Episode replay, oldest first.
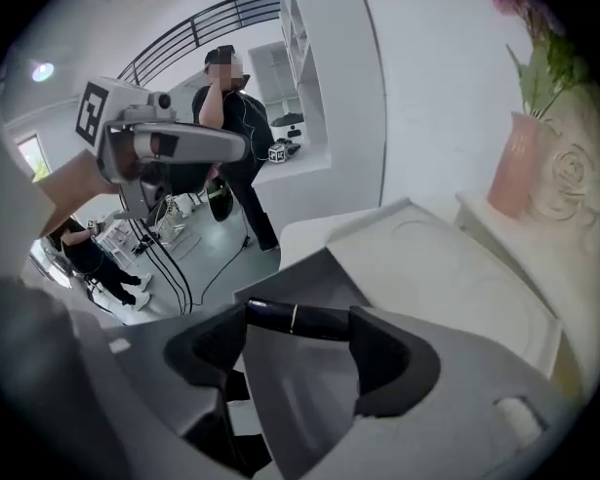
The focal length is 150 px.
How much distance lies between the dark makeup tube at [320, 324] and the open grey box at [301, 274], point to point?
Approximately 10 cm.

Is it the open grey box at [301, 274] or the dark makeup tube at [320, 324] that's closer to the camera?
The dark makeup tube.

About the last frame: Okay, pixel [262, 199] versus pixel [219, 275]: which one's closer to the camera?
Pixel [262, 199].

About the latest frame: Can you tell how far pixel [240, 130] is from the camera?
Approximately 76 cm.

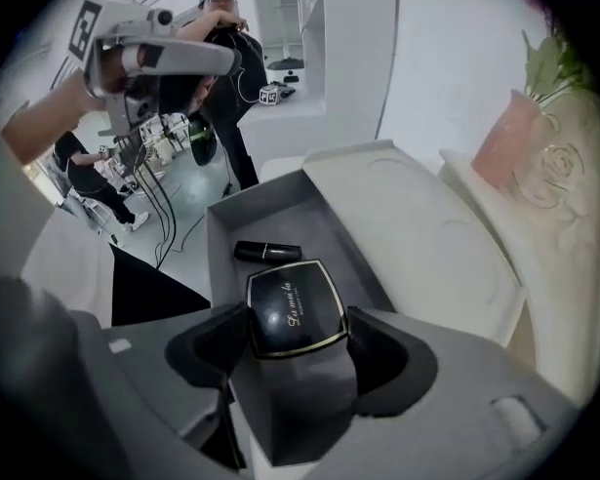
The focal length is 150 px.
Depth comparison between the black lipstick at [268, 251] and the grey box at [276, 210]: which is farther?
The grey box.

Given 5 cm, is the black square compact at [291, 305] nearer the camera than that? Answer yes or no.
No.

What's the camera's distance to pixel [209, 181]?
Approximately 154 cm.

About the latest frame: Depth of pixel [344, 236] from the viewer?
Approximately 18 cm.

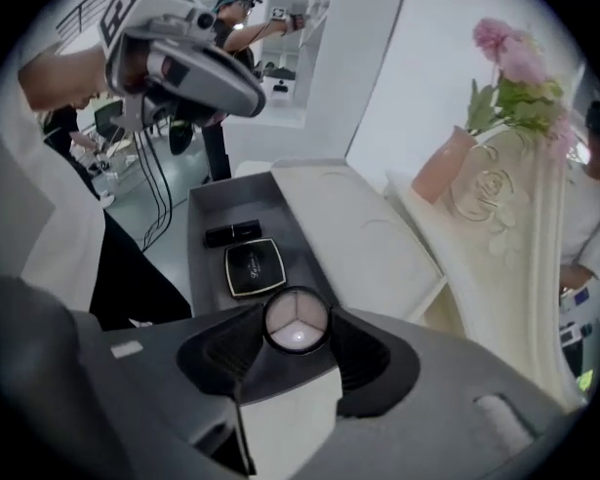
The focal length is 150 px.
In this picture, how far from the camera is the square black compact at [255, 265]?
Approximately 16 cm.

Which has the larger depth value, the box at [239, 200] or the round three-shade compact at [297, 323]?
The box.

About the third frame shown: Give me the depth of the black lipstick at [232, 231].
Approximately 18 cm.

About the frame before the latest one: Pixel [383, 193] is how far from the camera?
Approximately 12 cm.

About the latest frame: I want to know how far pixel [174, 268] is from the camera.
Approximately 85 cm.

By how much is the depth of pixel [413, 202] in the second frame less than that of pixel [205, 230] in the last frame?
8 cm.

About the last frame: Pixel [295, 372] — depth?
Approximately 13 cm.

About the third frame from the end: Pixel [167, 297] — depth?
Approximately 124 cm.

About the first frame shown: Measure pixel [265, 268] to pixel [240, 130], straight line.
Approximately 108 cm.

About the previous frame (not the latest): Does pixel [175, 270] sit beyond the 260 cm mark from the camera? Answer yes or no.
No.

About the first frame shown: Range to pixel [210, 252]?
Approximately 159 cm.

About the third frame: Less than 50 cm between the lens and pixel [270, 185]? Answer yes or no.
Yes.

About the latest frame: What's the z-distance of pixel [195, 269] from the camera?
Approximately 13 cm.

